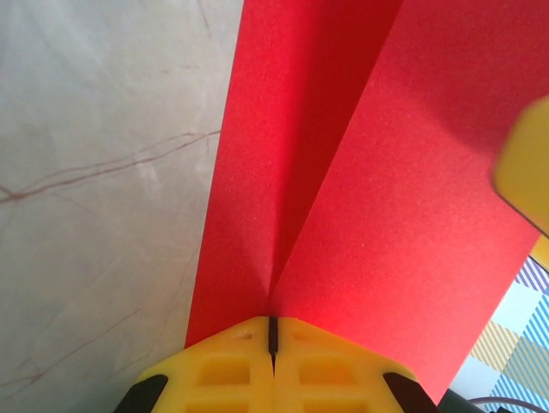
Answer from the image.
### I want to know how far the paper at (363, 153) is from the camera. Give it in cm. Digits only.
7.2

### Is pixel (123, 111) further away from the camera than pixel (448, 44)? Answer yes or no.
no

### distance camera pixel (415, 215)
Give it in cm. Digits only.
7.8

### Is pixel (291, 291) less than 5.9cm out from the lens? Answer yes or no.
no

### please estimate depth for pixel (326, 122)
Give it in cm. Digits only.
6.8

### I need to know: is pixel (311, 91) over 10cm from the camera? Answer yes or no.
no

### Length of the straight line joining the paper at (363, 153) and pixel (311, 91) in cm? Digits only.
1.8

### Is the separation between pixel (363, 250) and the camera under 15cm? Answer yes or no.
yes

